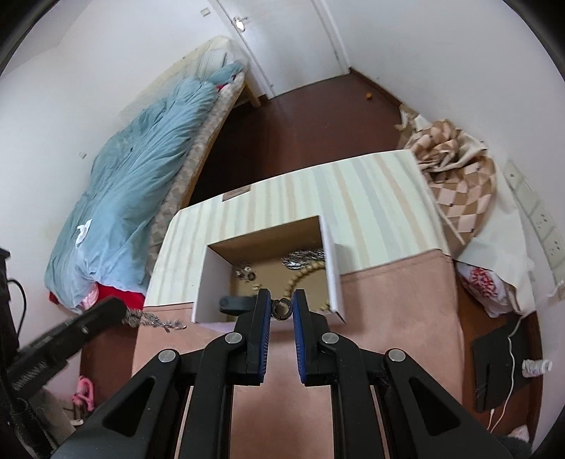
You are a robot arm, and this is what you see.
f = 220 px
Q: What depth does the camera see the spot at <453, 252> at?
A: It's 50.8 centimetres away.
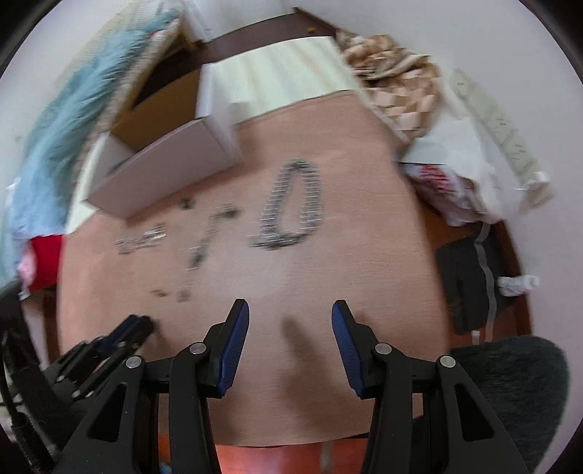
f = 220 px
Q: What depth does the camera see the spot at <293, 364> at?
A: It's 15.3 centimetres away.
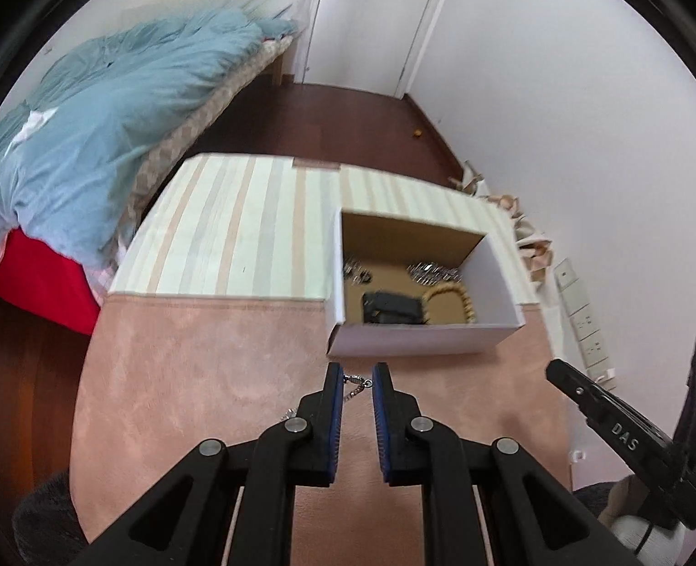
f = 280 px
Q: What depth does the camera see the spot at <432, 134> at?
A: It's 163.2 centimetres away.
